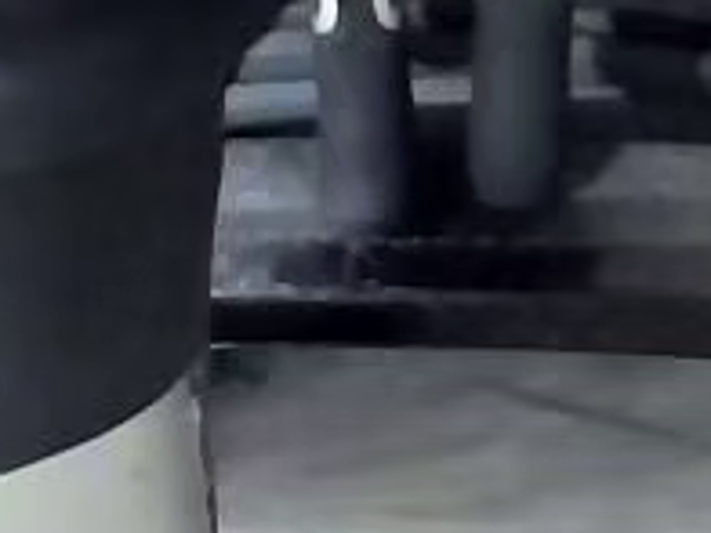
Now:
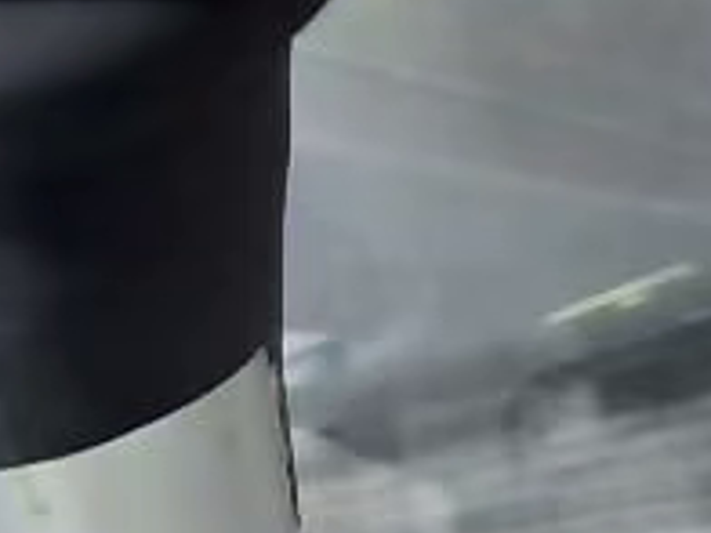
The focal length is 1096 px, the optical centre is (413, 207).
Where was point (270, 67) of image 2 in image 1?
on the gripper
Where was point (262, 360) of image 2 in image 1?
on the gripper
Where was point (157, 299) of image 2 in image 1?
on the gripper
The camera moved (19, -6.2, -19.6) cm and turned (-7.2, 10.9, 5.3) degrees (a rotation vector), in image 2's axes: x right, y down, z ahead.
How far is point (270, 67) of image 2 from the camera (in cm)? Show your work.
In image 1: it moves with the camera, so can't triangulate
Estimated depth ≈ 6.9 cm
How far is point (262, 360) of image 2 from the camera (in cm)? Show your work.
In image 1: it moves with the camera, so can't triangulate
Estimated depth ≈ 8.6 cm
